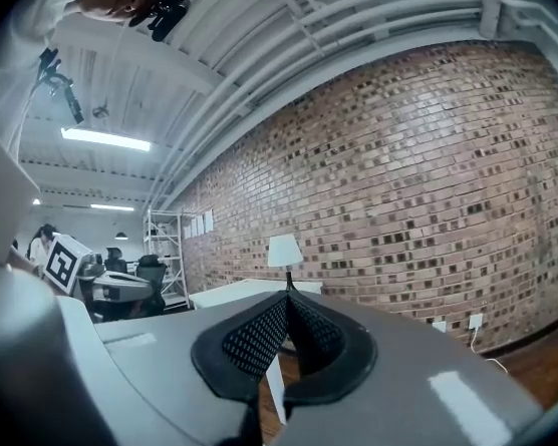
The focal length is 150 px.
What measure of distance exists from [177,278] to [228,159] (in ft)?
7.62

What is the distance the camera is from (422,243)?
0.65m

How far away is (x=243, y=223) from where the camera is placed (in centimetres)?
154.4

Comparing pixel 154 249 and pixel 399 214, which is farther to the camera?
pixel 154 249

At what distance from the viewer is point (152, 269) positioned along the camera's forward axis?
1.73 meters

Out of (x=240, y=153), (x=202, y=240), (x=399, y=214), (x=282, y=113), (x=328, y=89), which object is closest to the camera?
(x=399, y=214)

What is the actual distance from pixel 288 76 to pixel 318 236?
6.138ft

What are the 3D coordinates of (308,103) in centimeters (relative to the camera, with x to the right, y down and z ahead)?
(25.4, -107.4, 111.7)

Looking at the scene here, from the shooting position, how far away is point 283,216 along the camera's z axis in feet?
4.06

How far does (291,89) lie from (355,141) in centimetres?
98.2

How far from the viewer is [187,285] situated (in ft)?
8.36

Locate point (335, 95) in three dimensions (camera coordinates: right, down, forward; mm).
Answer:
(456, -1053, 960)

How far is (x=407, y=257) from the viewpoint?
0.69 metres

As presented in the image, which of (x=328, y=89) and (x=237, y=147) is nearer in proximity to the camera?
(x=328, y=89)

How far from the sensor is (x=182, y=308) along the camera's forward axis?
2382mm

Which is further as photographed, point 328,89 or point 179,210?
point 179,210

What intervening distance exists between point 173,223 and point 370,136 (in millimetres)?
3792

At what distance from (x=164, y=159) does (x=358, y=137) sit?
2.99 meters

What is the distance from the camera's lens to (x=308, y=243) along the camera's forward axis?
42.98 inches

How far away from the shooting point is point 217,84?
4.028 feet

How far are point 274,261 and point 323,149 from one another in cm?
86.9

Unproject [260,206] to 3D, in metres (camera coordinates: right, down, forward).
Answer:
(-0.175, -0.151, 1.406)

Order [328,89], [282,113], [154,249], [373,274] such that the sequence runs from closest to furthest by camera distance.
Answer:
[373,274] < [328,89] < [282,113] < [154,249]
